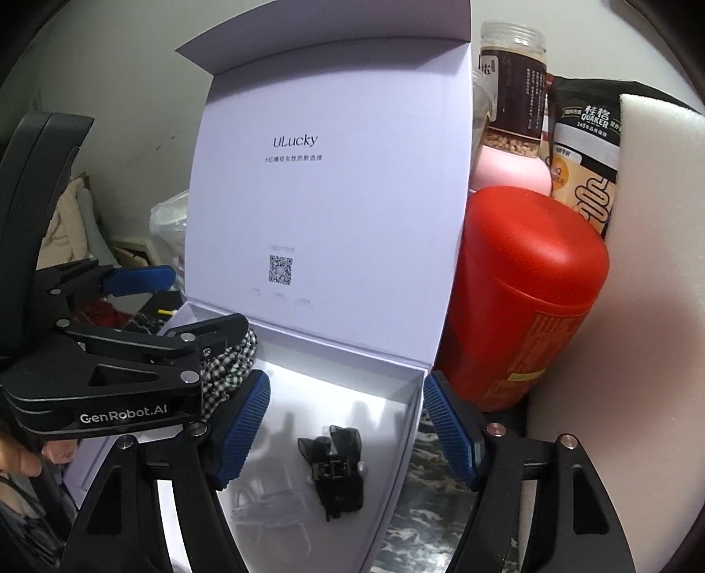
### How far is the pink bottle at [511, 172] from me, looking through this camera? (Unit: centimetres)
16.2 cm

### I need the actual distance from the dark marble tabletop at [422, 529] to the scrunchie at [233, 366], not the on-screen one. (Unit: centimetres)
18.1 cm

### What depth would a depth sensor at the camera report for the red canister at [520, 300]? (Unit: centimetres)
11.4 cm

### Say the depth of the dark marble tabletop at [422, 529]. (Unit: centimetres)
13.2 cm

### Work out how far the scrunchie at [233, 366] is from the camera's viewpoint. (Unit: centimetres)
18.3 cm

### How far does the camera sit from the box floor at [352, 396]? (Unit: centimetres)
21.1 cm

### What's the camera's distance to the black hair clip at [334, 467]? (Unit: centimetres)
14.9 cm

